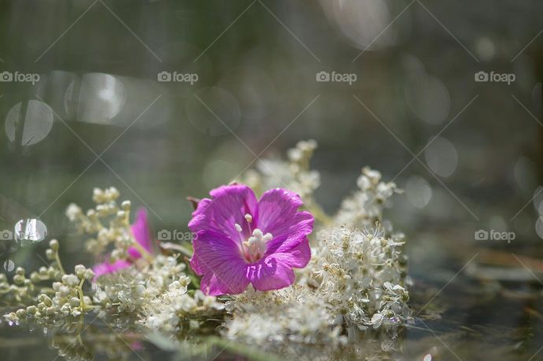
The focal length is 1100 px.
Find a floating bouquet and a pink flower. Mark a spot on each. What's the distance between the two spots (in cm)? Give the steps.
Floating bouquet: pixel (232, 264), depth ≈ 20.4 cm
Pink flower: pixel (249, 240), depth ≈ 20.3 cm
Gap across the image ≈ 0.5 cm
Depth gap = 20.4 - 20.3 = 0.1 cm
Distance = sqrt(gap across the image^2 + depth gap^2) = sqrt(0.5^2 + 0.1^2) = 0.5 cm
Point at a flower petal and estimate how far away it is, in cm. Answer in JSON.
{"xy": [219, 264], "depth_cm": 20.4}
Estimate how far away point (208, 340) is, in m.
0.207
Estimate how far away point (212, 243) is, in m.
0.205
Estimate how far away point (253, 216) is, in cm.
21.0
